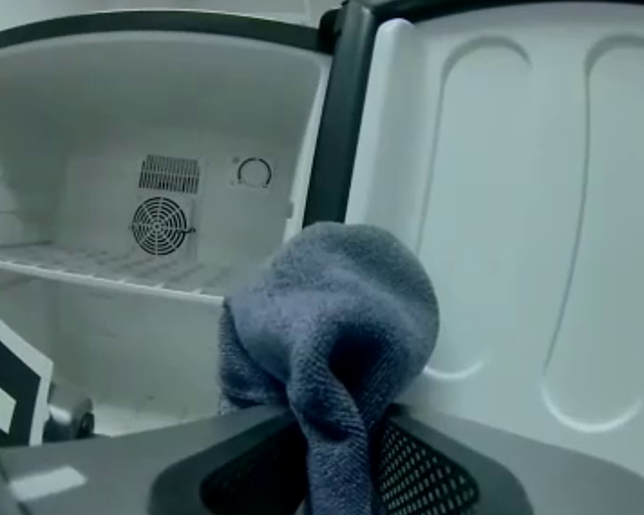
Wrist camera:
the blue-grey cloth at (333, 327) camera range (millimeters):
80
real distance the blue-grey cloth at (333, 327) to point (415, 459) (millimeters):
48
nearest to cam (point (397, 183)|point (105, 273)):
point (397, 183)
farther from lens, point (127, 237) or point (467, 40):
point (127, 237)
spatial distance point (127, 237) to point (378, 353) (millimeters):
408
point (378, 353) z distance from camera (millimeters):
85
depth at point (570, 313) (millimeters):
72
